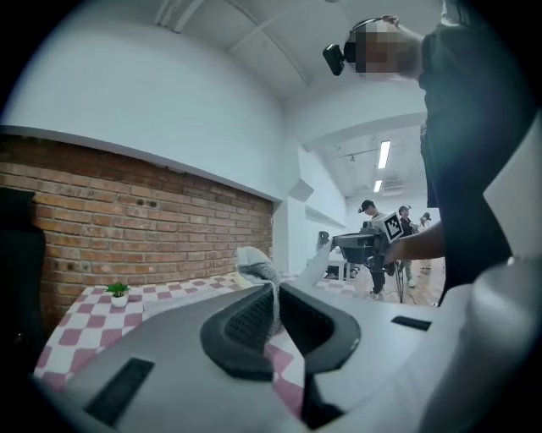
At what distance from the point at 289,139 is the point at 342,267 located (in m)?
1.640

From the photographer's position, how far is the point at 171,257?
2.002 ft

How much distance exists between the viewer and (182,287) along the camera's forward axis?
1.785 ft

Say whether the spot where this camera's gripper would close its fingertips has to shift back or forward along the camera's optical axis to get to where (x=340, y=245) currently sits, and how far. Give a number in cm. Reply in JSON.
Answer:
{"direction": "forward", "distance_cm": 19.2}

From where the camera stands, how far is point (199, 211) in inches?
30.81

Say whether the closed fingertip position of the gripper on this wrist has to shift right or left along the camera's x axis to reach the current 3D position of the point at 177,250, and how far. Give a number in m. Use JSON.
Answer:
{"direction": "left", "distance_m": 0.580}

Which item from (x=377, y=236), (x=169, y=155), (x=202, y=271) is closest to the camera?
(x=377, y=236)

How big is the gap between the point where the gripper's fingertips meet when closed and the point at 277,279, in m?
0.005

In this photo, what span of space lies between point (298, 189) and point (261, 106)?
1075 millimetres

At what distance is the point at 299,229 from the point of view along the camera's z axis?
4.699 ft

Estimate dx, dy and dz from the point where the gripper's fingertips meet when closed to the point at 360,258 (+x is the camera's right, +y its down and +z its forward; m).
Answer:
(0.222, 0.052, 0.184)

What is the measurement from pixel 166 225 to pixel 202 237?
0.797 feet

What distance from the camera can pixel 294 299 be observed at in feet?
0.276

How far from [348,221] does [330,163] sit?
2668 millimetres

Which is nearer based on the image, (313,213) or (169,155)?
(169,155)

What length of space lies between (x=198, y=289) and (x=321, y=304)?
719 mm

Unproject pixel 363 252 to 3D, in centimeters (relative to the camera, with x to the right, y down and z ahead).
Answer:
(23.3, 8.7, 28.6)

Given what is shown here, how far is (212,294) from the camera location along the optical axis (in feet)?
1.731

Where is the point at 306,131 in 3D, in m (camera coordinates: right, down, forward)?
(0.389, -1.053, 1.337)

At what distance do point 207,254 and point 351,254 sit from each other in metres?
0.832

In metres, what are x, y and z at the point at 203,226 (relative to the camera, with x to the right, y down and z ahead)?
(-0.472, 0.050, 0.798)

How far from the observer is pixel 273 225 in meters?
1.374

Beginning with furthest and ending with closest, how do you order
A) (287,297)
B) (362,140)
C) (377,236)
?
(362,140) → (377,236) → (287,297)

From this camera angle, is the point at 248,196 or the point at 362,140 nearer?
the point at 248,196

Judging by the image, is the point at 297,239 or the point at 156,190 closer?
the point at 156,190

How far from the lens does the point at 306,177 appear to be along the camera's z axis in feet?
4.441

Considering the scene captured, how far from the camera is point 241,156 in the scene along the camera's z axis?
3.081 ft
